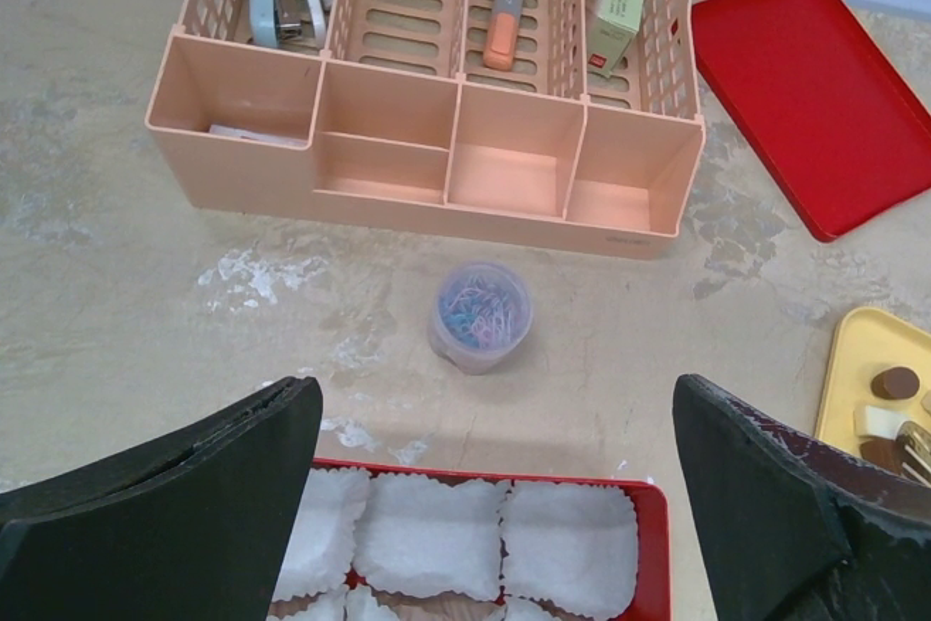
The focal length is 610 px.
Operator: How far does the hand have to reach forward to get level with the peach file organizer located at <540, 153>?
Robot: 28.1 centimeters
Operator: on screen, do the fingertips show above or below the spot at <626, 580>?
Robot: above
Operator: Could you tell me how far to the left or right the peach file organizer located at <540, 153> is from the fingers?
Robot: 1.8 centimeters to the right
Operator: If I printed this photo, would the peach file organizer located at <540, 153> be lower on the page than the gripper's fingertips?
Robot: no
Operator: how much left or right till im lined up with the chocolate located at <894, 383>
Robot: 28.2 centimeters to the right
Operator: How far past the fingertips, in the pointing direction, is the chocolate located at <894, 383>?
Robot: 16.9 centimeters
